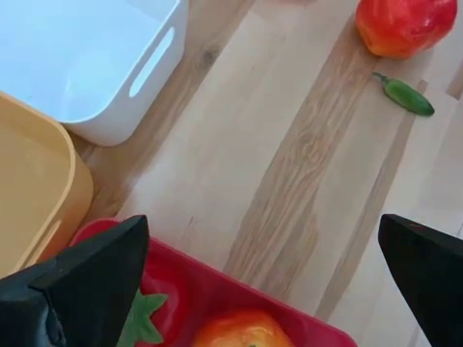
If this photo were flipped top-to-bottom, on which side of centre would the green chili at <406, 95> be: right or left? Right.
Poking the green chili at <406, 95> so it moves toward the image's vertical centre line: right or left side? Right.
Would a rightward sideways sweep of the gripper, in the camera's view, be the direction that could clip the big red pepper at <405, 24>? Yes.
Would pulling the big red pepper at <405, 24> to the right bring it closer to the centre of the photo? No.
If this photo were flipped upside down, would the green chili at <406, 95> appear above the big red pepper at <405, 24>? Yes.
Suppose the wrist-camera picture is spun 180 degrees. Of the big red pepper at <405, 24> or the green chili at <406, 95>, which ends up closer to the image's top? The green chili.
